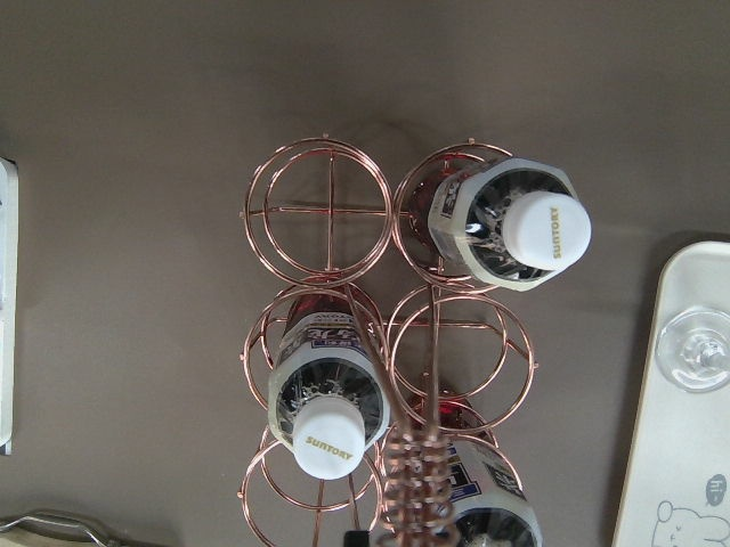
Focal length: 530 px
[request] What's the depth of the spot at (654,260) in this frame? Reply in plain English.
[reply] The camera is separated from the spot at (654,260) by 41.3 centimeters.
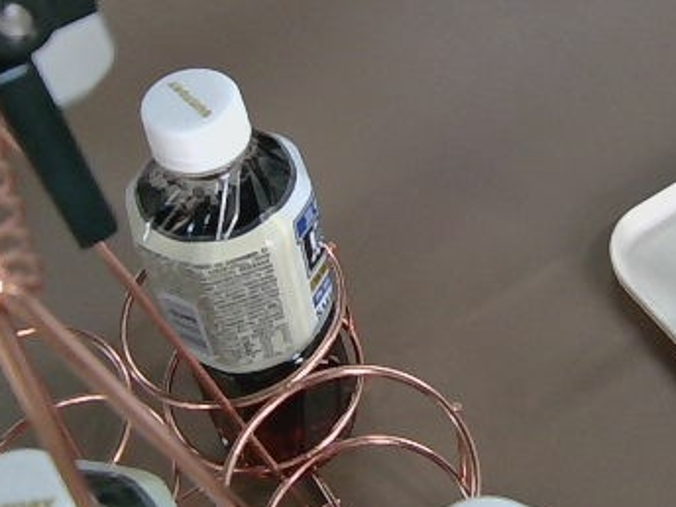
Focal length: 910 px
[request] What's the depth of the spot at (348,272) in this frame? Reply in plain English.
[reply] The camera is separated from the spot at (348,272) by 49.2 centimeters.
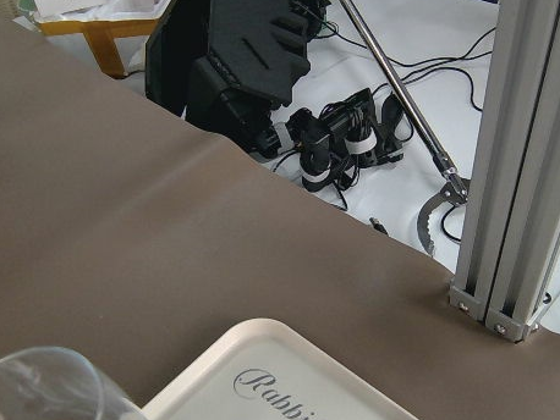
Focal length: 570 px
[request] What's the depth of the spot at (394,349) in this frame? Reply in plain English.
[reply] The camera is separated from the spot at (394,349) by 43.6 centimeters.
